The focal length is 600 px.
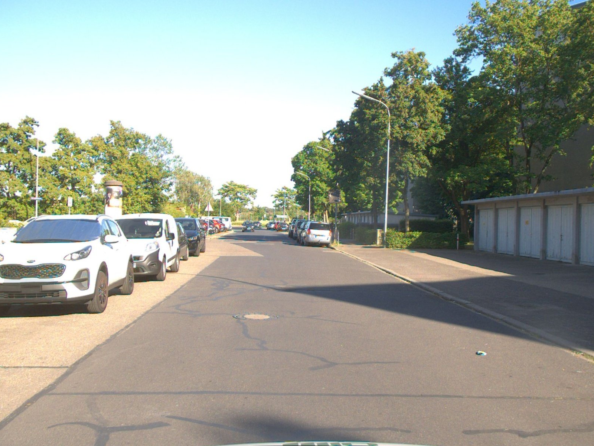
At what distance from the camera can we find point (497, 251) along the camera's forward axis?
32.1m

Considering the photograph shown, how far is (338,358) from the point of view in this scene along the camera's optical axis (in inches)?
272

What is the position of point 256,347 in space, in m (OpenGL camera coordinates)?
(-0.50, -1.45, -7.35)

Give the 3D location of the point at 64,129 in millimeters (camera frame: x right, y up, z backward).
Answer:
(-20909, 8019, -53973)

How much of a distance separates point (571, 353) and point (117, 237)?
304 inches

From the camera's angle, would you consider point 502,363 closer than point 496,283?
Yes

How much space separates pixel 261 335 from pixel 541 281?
11.6 m

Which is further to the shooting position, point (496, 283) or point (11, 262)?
point (496, 283)

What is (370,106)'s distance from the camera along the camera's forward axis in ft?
124

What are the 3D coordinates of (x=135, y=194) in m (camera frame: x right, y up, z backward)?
(-15.52, 2.57, -57.67)

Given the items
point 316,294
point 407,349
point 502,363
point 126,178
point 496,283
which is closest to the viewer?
point 502,363

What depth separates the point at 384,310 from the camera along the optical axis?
35.7 feet

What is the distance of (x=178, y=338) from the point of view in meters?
7.89

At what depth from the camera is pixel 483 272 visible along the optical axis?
2022 centimetres

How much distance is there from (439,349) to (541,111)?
3259 cm

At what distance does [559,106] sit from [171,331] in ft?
112

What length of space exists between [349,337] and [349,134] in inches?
1487

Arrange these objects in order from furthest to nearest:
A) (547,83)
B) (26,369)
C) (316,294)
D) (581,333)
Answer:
(547,83) → (316,294) → (581,333) → (26,369)

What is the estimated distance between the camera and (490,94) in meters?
36.1

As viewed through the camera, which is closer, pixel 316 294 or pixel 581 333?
pixel 581 333

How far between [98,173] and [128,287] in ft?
155

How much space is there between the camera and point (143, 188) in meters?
58.0

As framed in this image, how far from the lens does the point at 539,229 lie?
89.7 ft
